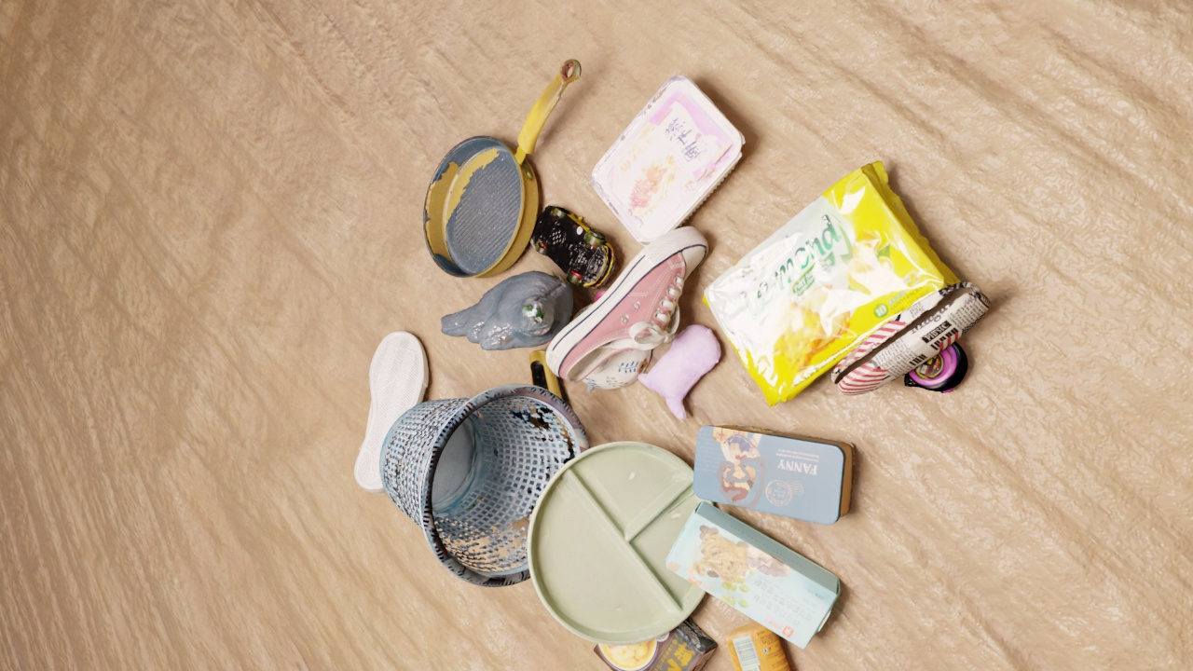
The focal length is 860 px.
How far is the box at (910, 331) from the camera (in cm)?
83.1
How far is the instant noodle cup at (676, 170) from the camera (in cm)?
101.9
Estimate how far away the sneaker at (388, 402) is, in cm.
126.3
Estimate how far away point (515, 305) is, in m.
1.034
